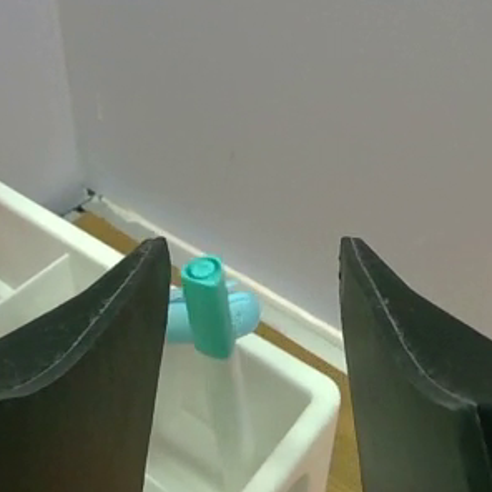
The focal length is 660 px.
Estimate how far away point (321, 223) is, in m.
0.542
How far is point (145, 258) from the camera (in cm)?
12.9
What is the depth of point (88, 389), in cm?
8.7
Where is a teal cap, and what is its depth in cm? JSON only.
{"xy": [213, 309], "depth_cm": 20.4}
